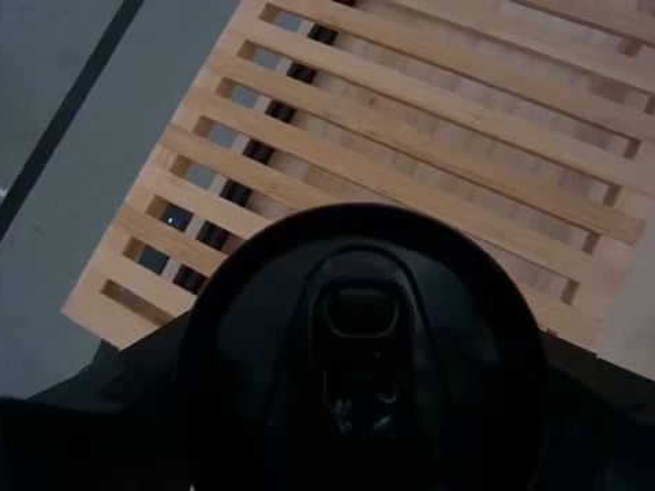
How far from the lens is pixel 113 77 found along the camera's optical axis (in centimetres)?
141.2

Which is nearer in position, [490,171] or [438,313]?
[438,313]

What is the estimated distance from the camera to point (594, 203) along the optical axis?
22.5 centimetres

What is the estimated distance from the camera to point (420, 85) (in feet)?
0.80

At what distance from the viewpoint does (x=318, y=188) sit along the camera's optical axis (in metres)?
0.24

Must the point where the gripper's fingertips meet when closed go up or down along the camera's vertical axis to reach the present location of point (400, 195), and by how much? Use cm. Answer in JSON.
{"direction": "up", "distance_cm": 4.6}

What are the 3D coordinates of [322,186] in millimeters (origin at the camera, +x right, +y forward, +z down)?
(-3, 241, -32)

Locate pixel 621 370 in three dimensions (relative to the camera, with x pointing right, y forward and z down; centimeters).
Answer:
(4.8, 7.3, 2.1)

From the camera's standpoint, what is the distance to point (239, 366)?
0.246ft

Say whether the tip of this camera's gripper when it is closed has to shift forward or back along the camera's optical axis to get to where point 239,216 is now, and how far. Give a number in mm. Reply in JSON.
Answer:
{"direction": "forward", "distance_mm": 128}

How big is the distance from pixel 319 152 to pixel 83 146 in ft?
4.57

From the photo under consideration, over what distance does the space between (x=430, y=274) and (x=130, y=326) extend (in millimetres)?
198

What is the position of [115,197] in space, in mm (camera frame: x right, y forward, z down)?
(-651, 1327, -148)

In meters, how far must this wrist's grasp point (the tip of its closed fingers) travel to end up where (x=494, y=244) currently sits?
0.14

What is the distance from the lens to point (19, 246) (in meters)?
1.33

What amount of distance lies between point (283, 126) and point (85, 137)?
138.7 centimetres

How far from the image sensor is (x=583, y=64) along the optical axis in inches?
9.47

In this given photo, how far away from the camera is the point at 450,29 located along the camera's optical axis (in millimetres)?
252

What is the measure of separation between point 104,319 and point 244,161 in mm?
115

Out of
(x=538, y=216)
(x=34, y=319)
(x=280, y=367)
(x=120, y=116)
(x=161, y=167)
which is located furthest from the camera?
(x=120, y=116)

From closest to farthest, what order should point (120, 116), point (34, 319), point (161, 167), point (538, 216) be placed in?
1. point (538, 216)
2. point (161, 167)
3. point (34, 319)
4. point (120, 116)

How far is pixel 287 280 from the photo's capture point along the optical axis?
0.259 ft

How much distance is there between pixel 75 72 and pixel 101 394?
169.9cm

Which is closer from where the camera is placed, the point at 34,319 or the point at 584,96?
the point at 584,96

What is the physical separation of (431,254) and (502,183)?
0.17 meters

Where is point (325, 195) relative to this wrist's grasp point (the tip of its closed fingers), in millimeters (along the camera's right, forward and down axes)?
(-7, 126, -47)

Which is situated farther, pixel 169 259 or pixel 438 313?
pixel 169 259
